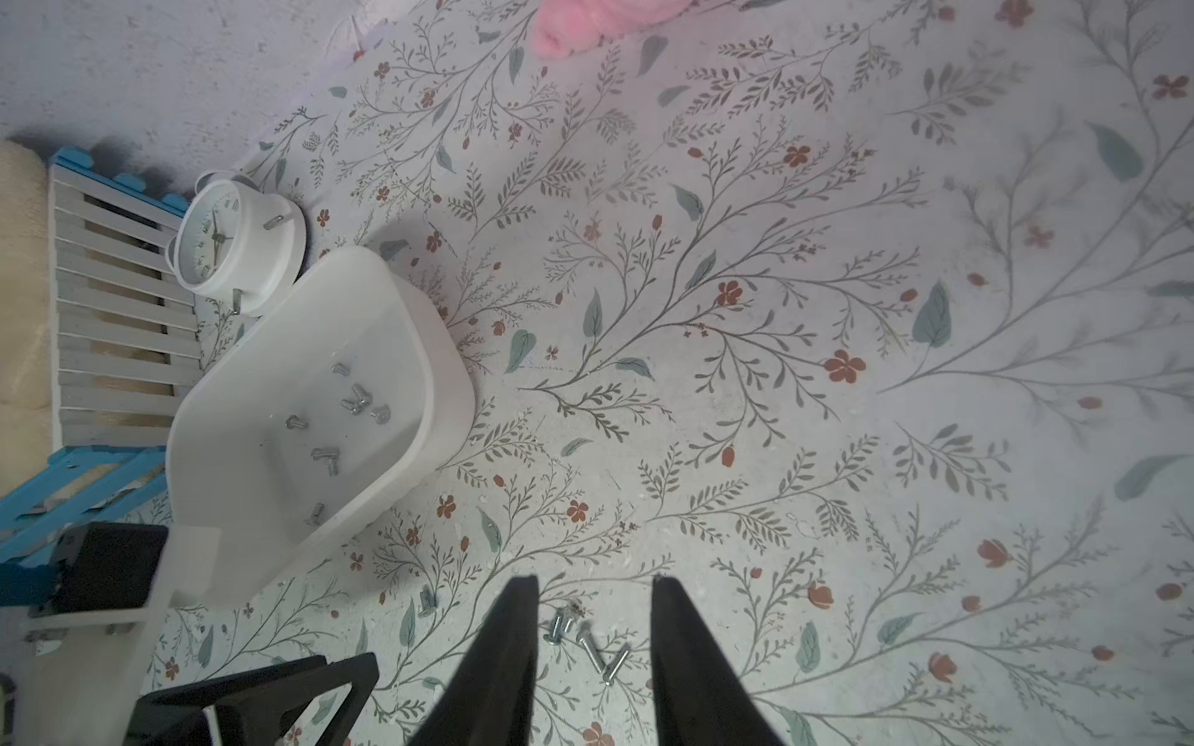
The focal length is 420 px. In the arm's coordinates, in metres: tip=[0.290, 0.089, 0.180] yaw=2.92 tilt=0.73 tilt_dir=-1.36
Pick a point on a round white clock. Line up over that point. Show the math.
Round white clock: at (234, 255)
Where the gripper would land: (694, 509)
Offset right in the picture ≈ -0.369 m
Offset up in the picture ≈ 0.182 m
Picture right, in the arm's axes = (cos(yaw), sin(yaw)) = (cos(2.92), sin(2.92)) = (-0.976, 0.220)
Picture up, in the arm's axes = (-sin(yaw), cos(yaw)) = (-0.220, -0.976)
Move = offset right * picture right + offset up * picture up = -0.369 * (-0.976, 0.220) + 0.182 * (-0.220, -0.976) = (0.320, -0.259) m
Goal = tip + move = (0.290, 0.089) + (0.320, -0.259) = (0.610, -0.170) m
Distance to move = sqrt(0.320^2 + (-0.259)^2) = 0.412 m
Lined up already (within 0.02 m)? 0.412 >= 0.02, so no
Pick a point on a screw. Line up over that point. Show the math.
Screw: at (624, 654)
Where the gripper would land: (694, 509)
Offset right in the picture ≈ -0.044 m
Offset up in the picture ≈ -0.080 m
Picture right, in the arm's axes = (cos(yaw), sin(yaw)) = (cos(2.92), sin(2.92)) = (-0.976, 0.220)
Picture up, in the arm's axes = (-sin(yaw), cos(yaw)) = (-0.220, -0.976)
Move = offset right * picture right + offset up * picture up = -0.044 * (-0.976, 0.220) + (-0.080) * (-0.220, -0.976) = (0.061, 0.068) m
Goal = tip + move = (0.290, 0.089) + (0.061, 0.068) = (0.351, 0.157) m
Distance to move = sqrt(0.061^2 + 0.068^2) = 0.091 m
Lined up already (within 0.02 m)? 0.091 >= 0.02, so no
